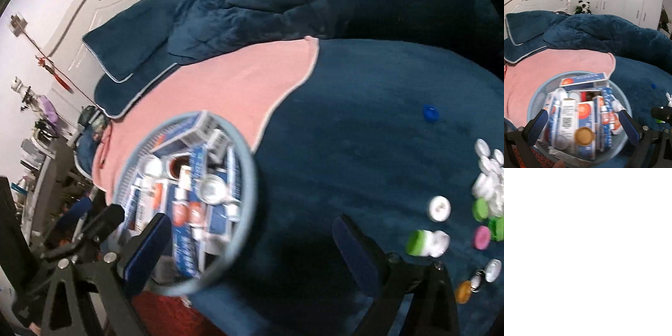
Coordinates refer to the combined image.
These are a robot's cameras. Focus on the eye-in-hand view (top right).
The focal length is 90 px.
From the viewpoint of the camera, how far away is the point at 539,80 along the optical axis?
315 mm

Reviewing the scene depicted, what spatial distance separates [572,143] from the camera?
13.4 cm

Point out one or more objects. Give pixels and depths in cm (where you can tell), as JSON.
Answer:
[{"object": "gold cap", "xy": [584, 135], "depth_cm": 14.1}, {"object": "toy panda", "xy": [584, 6]}, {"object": "round pale-blue basket", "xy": [533, 103], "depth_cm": 17.9}]

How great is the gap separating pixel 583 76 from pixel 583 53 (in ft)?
1.07

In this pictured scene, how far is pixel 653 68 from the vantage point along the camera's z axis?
1.634 feet

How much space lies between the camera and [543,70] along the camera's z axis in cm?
35.5

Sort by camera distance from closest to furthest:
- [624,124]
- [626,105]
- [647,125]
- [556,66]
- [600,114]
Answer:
[624,124], [600,114], [626,105], [647,125], [556,66]

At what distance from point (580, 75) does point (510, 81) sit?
0.33 meters

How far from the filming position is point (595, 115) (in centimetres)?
16.9

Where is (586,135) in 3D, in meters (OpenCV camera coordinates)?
(-0.003, 0.097, 0.141)

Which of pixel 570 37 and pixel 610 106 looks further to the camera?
pixel 570 37

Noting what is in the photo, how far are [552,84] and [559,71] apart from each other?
0.15 metres

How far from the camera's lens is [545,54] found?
45.7 centimetres

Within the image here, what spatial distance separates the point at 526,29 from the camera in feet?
1.42

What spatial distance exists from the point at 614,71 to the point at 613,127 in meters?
0.31

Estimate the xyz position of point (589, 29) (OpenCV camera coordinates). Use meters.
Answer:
(0.013, -0.377, 0.523)

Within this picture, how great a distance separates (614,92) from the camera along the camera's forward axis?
23.7cm

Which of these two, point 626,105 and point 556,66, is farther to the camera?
point 556,66
